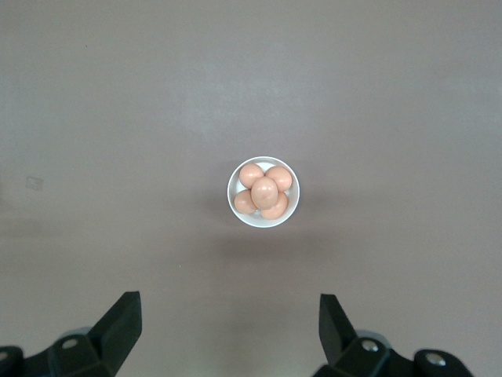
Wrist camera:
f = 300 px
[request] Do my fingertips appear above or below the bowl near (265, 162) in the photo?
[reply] below
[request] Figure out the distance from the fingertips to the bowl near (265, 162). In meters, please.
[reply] approximately 0.380 meters
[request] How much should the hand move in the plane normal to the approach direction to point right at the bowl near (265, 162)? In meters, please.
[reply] right: 0.036 meters, then up: 0.063 meters
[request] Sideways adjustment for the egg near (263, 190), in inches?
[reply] right: 1.2 inches
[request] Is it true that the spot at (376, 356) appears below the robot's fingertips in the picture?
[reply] yes
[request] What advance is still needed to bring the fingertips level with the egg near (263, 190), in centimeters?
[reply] approximately 32.1 centimeters
